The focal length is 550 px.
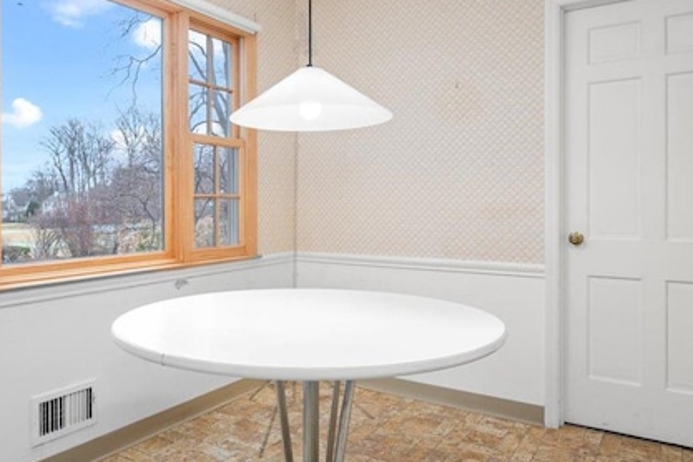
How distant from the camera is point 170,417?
9.61 feet

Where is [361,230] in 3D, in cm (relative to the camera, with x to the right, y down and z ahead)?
(9, -1, 374)

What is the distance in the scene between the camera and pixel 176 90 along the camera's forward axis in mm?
3011

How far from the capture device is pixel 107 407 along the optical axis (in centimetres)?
258

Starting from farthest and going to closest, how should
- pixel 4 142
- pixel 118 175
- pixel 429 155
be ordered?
pixel 429 155 > pixel 118 175 > pixel 4 142

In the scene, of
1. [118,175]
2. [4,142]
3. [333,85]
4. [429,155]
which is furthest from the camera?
[429,155]

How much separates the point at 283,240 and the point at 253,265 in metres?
0.39

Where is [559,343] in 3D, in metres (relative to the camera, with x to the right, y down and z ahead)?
(1.15, 0.61, 3.14)

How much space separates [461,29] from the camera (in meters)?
3.32

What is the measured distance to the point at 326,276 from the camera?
386 cm

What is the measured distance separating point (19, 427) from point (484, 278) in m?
2.48

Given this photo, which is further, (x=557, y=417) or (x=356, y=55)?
(x=356, y=55)

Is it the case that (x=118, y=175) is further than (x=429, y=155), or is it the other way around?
(x=429, y=155)

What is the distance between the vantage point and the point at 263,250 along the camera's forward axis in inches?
145

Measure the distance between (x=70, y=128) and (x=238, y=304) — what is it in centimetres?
130

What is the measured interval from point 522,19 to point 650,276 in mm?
1538

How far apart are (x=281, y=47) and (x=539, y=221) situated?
80.1 inches

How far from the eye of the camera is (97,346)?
2535 millimetres

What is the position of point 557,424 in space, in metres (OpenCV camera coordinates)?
(1.13, 1.04, 3.13)

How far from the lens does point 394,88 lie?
3.56 meters

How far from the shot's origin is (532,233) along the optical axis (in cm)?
318

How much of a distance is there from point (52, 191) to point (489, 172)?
236cm

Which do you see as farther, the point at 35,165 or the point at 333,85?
the point at 35,165
